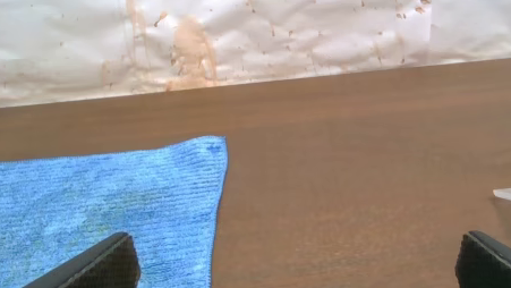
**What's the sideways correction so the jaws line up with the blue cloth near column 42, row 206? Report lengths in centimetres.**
From here, 27.4 centimetres to the left.

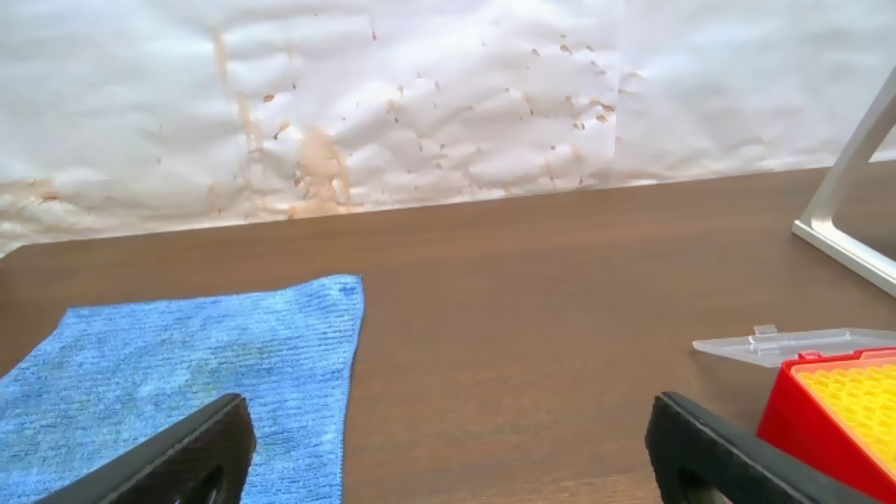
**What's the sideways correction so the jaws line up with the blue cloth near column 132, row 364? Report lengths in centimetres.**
From here, 27.4 centimetres to the left.

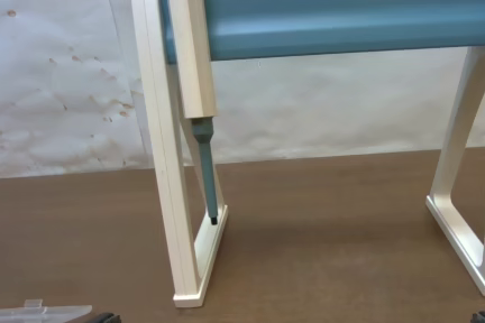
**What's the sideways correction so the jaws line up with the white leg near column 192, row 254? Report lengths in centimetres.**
From here, 9.8 centimetres to the left.

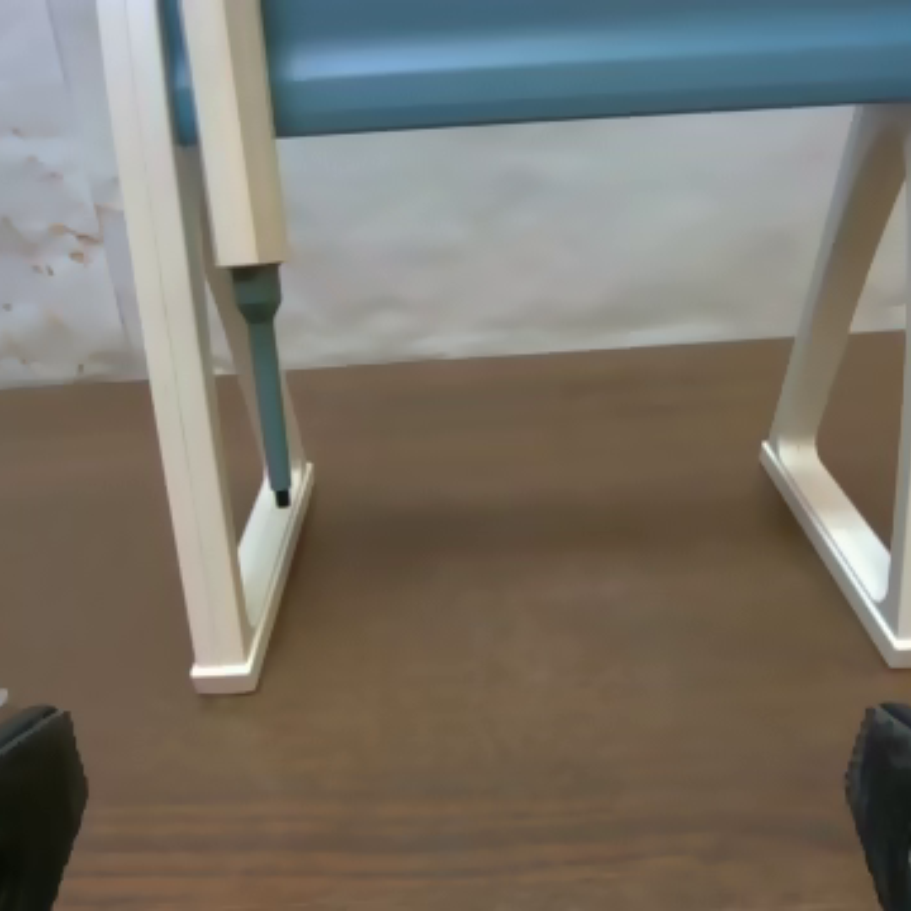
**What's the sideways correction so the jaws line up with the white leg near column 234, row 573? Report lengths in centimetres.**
From here, 9.8 centimetres to the left.

